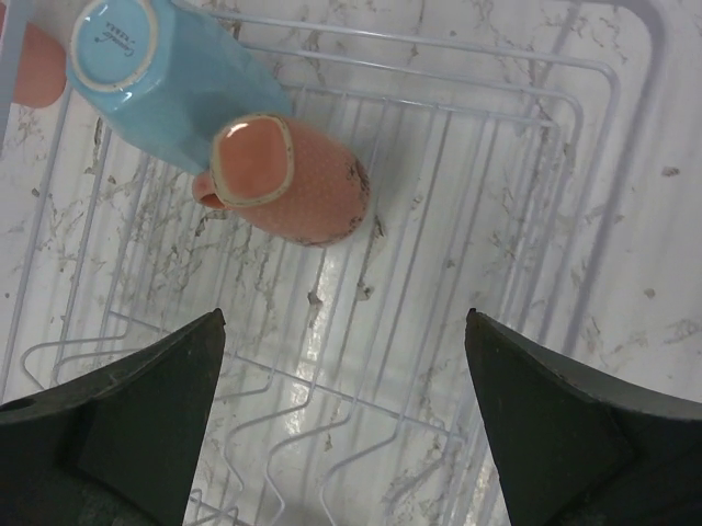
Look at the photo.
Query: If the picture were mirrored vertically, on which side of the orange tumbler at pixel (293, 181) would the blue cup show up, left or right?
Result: left
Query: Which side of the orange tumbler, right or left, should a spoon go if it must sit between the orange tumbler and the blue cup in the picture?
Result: left
